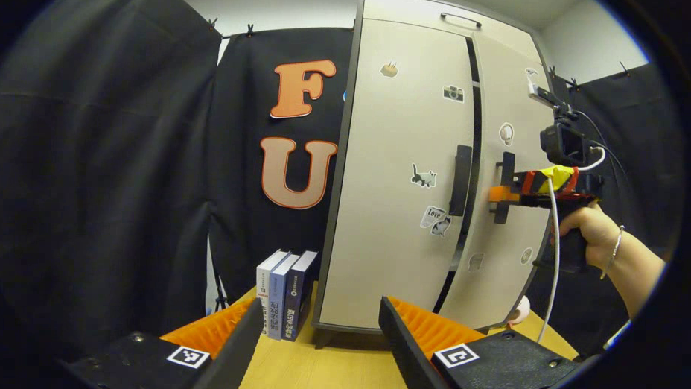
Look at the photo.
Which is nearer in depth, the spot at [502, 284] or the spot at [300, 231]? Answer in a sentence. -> Of the spot at [502, 284] and the spot at [300, 231], nearest the camera position is the spot at [502, 284].
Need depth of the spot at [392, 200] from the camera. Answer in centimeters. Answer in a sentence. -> The depth of the spot at [392, 200] is 44.9 cm.
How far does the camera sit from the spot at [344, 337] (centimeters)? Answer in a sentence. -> The spot at [344, 337] lies at roughly 57.4 cm from the camera.
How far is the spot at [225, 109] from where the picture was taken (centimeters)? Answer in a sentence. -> From the viewpoint of this photo, the spot at [225, 109] is 89.0 cm away.
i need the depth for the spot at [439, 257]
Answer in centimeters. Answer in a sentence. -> The photo places the spot at [439, 257] at a depth of 45.9 cm.
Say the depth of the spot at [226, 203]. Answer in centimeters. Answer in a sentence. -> The spot at [226, 203] sits 95.8 cm from the camera.
